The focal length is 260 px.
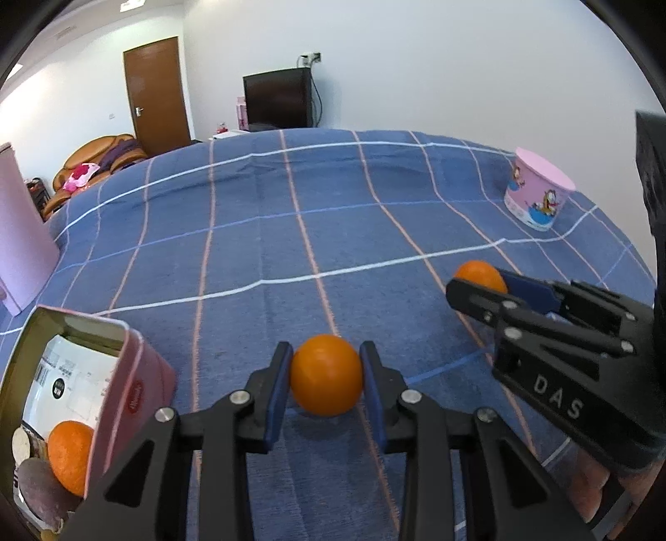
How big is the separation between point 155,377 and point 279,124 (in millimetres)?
1751

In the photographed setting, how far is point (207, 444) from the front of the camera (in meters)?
0.05

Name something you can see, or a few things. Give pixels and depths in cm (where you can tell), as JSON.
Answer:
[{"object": "open pink tin box", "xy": [125, 395], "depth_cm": 8.0}, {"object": "dark brownish fruit", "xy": [40, 487]}, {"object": "orange", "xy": [326, 375], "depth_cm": 9.9}, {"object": "blue checked cloth", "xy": [333, 233], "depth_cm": 22.2}]

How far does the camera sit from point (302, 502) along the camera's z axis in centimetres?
8.4

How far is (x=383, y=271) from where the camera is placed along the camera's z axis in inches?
7.42

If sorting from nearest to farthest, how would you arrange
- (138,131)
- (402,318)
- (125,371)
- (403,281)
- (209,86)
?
(125,371) → (402,318) → (403,281) → (209,86) → (138,131)

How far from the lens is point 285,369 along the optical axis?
98 mm

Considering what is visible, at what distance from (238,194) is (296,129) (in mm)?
117

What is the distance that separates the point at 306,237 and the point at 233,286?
0.252 ft

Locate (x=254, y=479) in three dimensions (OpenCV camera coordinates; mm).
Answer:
(-34, 93, 91)

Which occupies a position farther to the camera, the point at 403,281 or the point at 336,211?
the point at 336,211

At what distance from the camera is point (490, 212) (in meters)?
0.27

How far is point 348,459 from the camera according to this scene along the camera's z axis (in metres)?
0.10

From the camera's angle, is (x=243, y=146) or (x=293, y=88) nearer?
(x=243, y=146)

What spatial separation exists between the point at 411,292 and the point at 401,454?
110 millimetres

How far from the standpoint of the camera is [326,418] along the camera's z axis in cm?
11.5

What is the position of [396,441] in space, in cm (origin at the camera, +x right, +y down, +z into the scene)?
(2.1, 4.7, 6.3)

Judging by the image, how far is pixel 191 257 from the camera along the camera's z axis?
0.20 meters
